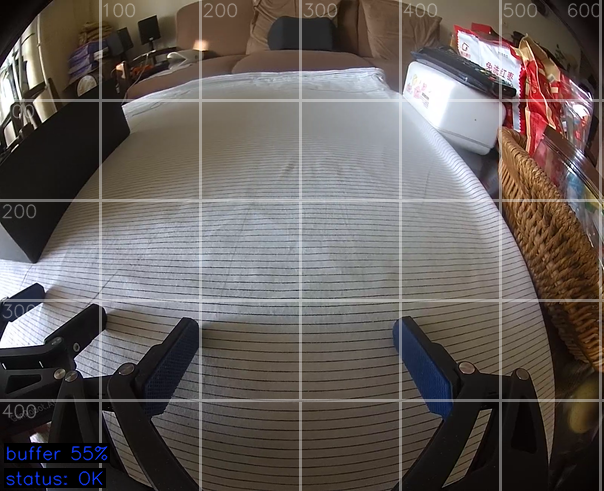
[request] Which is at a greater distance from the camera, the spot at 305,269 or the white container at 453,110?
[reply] The white container at 453,110 is farther.
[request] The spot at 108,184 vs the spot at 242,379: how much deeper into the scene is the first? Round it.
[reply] 4 in.
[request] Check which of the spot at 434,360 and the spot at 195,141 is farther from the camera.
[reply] The spot at 195,141 is farther.
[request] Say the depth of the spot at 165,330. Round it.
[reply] That's 4 in.
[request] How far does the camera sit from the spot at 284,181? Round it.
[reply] Somewhere near 7 in.
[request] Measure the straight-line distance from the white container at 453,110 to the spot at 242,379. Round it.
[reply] Looks like 14 in.
